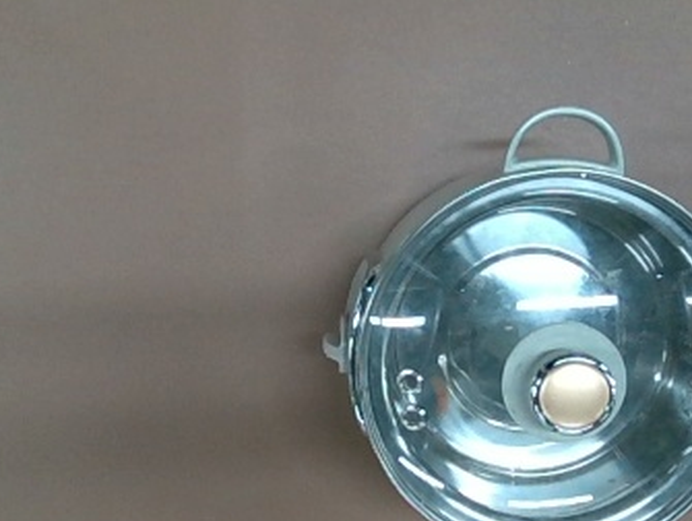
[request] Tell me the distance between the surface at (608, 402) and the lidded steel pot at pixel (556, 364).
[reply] That's roughly 0.034 m.
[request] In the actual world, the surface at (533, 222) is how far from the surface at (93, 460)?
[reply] The distance is about 0.378 m.
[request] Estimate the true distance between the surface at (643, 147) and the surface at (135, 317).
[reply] Just about 0.396 m.
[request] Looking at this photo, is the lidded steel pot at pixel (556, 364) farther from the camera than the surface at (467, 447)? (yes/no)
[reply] No
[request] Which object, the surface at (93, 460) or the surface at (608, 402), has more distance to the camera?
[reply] It would be the surface at (93, 460).
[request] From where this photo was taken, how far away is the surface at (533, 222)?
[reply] I'd estimate 0.558 m.
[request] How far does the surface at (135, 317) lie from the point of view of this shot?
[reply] 0.611 m.
